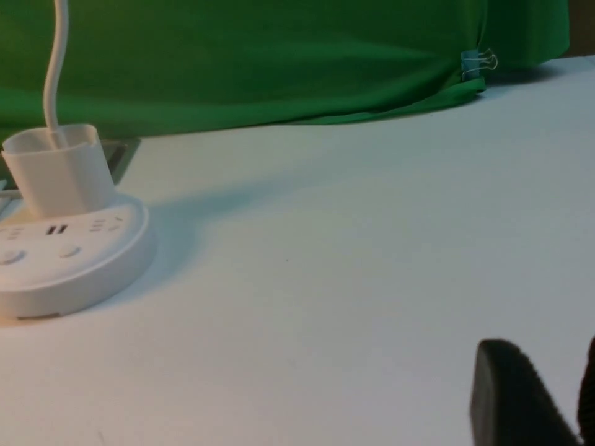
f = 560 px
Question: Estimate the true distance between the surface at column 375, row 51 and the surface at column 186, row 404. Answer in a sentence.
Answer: The direct distance between the surface at column 375, row 51 and the surface at column 186, row 404 works out to 426 millimetres.

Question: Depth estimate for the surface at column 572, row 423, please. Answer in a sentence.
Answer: The camera sees the surface at column 572, row 423 at a depth of 262 millimetres.

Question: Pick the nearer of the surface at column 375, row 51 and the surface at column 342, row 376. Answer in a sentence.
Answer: Between the surface at column 375, row 51 and the surface at column 342, row 376, the one more in the foreground is the surface at column 342, row 376.

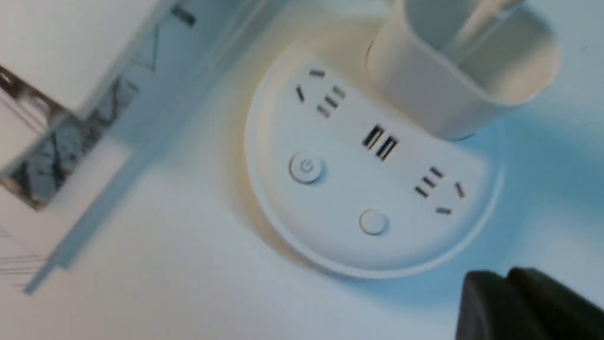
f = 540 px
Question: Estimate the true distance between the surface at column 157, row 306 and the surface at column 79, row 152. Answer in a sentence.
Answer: The direct distance between the surface at column 157, row 306 and the surface at column 79, row 152 works out to 86 millimetres.

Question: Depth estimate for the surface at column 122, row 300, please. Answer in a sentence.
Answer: The camera sees the surface at column 122, row 300 at a depth of 268 millimetres.

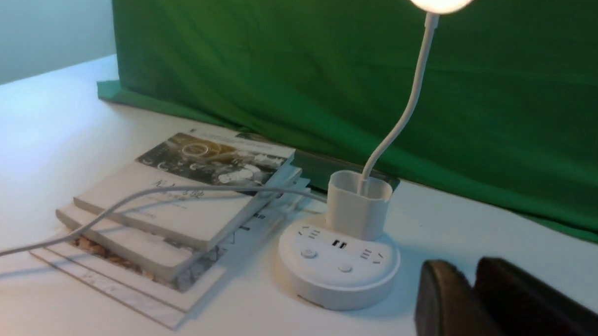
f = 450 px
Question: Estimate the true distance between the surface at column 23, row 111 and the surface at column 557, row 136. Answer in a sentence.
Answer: The direct distance between the surface at column 23, row 111 and the surface at column 557, row 136 works out to 846 millimetres.

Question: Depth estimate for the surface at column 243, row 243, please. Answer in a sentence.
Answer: The camera sees the surface at column 243, row 243 at a depth of 513 millimetres.

